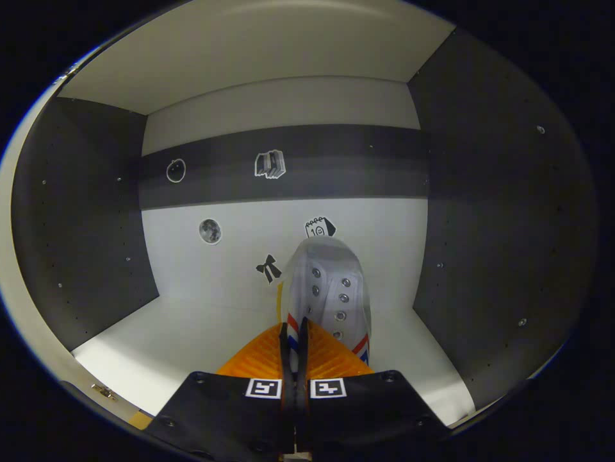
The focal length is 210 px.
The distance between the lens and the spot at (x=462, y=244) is 7 inches.
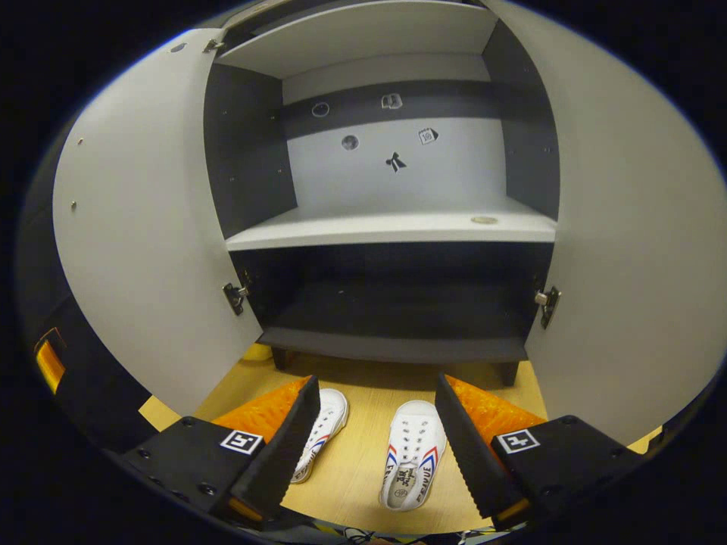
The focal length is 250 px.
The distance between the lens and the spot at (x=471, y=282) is 19 inches.
